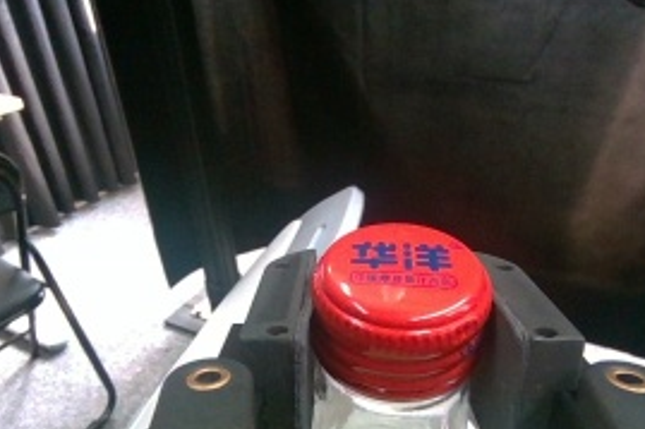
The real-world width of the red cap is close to 2.8 centimeters.
